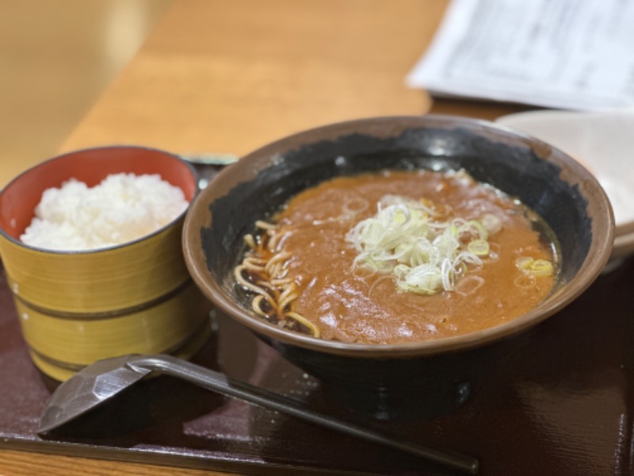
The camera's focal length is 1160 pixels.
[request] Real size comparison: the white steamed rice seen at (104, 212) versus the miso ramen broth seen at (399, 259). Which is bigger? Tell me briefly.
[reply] The miso ramen broth is bigger.
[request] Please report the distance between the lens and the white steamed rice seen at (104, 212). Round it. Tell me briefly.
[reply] 59 cm, roughly.
